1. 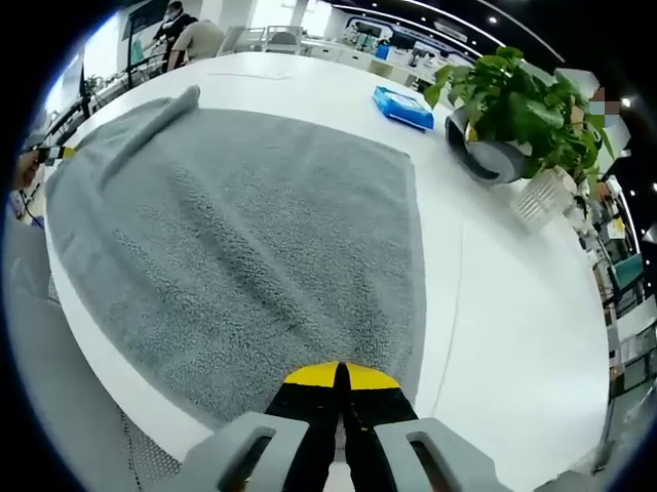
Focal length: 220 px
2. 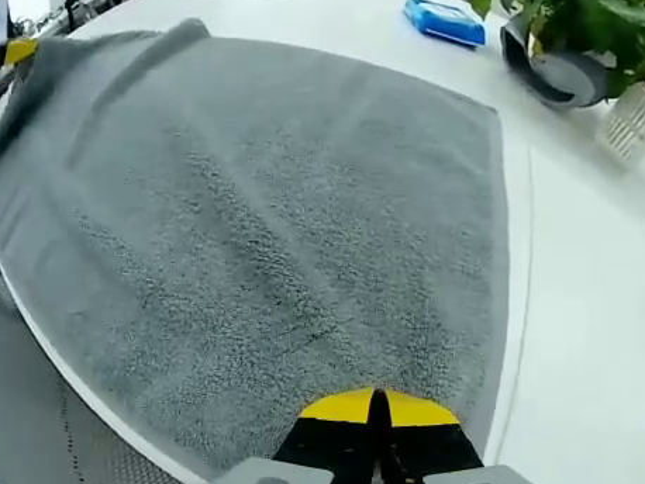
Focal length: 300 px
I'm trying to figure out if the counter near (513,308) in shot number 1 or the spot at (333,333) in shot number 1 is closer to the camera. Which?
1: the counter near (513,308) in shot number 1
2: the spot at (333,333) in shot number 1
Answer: 2
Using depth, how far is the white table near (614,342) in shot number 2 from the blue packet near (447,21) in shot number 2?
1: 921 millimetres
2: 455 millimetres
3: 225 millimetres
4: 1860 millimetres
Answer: 2
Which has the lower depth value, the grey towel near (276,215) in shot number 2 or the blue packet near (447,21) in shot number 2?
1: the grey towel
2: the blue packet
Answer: 1
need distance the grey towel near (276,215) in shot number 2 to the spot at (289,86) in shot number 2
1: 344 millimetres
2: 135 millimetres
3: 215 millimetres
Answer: 2
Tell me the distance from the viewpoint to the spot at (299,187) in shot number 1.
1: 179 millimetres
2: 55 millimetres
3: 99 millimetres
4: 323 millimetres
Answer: 1
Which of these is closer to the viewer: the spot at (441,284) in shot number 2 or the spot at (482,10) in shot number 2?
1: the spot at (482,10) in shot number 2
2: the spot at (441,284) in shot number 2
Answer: 2
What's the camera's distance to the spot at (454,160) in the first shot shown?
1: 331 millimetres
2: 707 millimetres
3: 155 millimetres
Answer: 1
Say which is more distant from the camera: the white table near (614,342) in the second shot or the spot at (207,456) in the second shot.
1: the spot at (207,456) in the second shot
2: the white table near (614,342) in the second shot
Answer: 2
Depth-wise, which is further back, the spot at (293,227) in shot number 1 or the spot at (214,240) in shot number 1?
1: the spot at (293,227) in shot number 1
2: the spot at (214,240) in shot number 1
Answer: 1
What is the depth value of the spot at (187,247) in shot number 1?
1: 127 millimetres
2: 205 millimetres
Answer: 1
